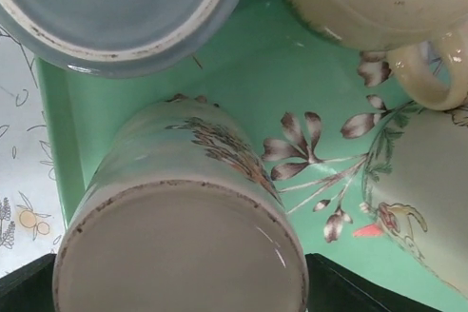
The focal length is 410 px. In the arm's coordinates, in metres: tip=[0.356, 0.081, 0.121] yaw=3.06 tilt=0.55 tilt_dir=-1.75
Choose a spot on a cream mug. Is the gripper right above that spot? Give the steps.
Cream mug: pixel (378, 11)
Where the gripper would land: (185, 257)
Error right in the image ≈ 0.074 m
Error up in the image ≈ 0.086 m
Image right, in the arm's axes = (cos(yaw), sin(yaw)) = (cos(3.06), sin(3.06)) = (-0.997, 0.082)
Image up, in the arm's axes = (-sin(yaw), cos(yaw)) = (-0.082, -0.997)
Move = error right × image right + error up × image up = 0.074 × (-0.997, 0.082) + 0.086 × (-0.082, -0.997) = (-0.081, -0.080) m
New position = tip + move = (0.356, 0.081) + (-0.081, -0.080) = (0.275, 0.001) m
Distance to move = √((-0.081)² + (-0.080)²) = 0.114 m
Lined up (within 0.02 m)? 0.114 ≥ 0.02, so no
